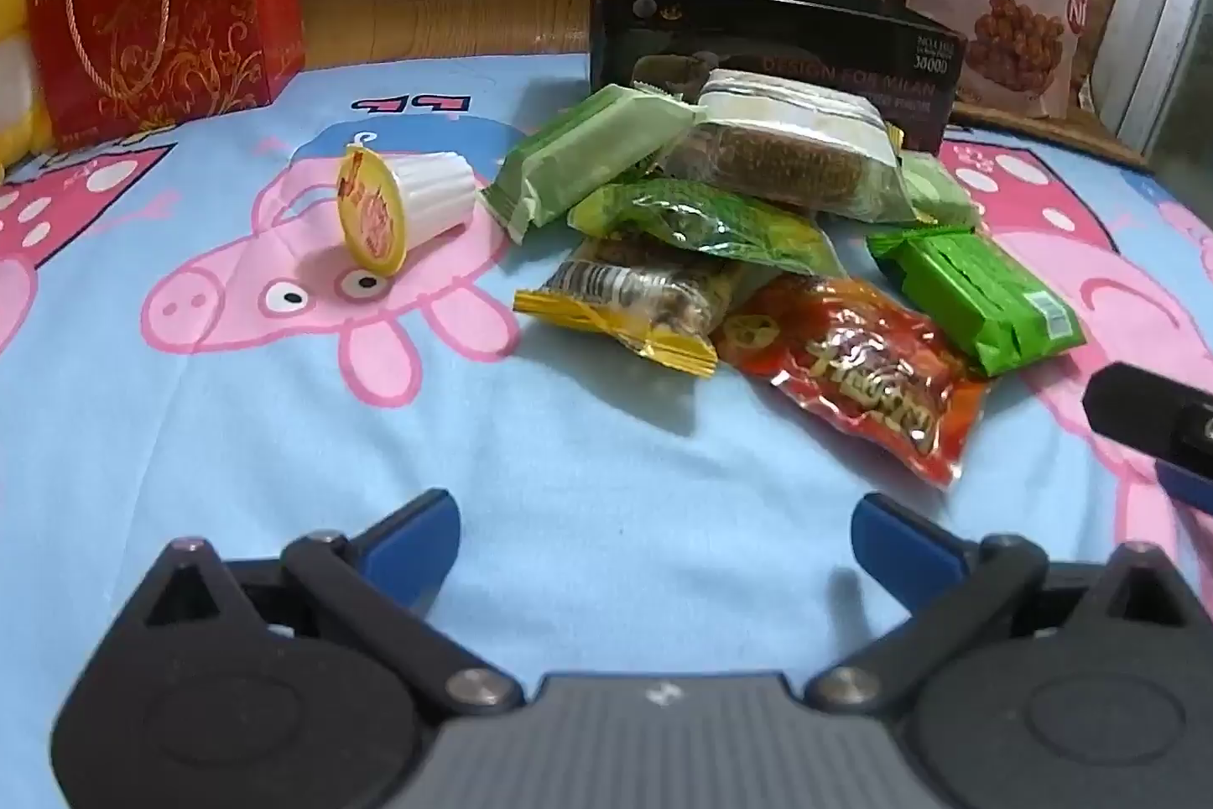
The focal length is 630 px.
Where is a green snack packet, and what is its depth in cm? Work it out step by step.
Location: (701, 218)
Endpoints: (584, 198), (829, 243)
Span in the image = √((829 − 584)² + (243 − 198)²) = 249 px
True span ≈ 8.6 cm
Depth = focal length × true span ÷ span in the image = 630 × 8.6 ÷ 249 = 21.8 cm
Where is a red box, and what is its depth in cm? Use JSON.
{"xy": [231, 48], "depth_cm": 30.2}
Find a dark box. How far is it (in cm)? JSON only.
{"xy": [664, 22], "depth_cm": 26.2}
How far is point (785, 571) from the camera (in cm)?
14.6
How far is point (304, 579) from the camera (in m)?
0.076
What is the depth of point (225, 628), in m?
0.059
